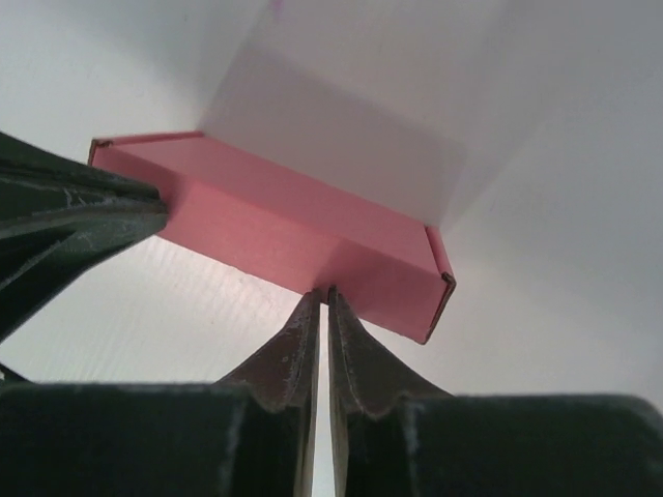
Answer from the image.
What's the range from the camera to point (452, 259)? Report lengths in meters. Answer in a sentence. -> Point (452, 259) sits 0.221m from the camera.
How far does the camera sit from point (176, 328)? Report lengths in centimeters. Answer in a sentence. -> The z-distance from the camera to point (176, 328) is 24.9cm.
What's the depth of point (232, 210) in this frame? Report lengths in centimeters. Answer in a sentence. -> The camera sees point (232, 210) at a depth of 14.3cm.
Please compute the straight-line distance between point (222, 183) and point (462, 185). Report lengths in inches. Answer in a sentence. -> Point (462, 185) lies at a distance from point (222, 183) of about 4.6in.
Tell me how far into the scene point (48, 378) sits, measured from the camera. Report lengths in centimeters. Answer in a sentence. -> The camera is separated from point (48, 378) by 26.7cm.
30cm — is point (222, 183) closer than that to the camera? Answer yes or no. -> yes
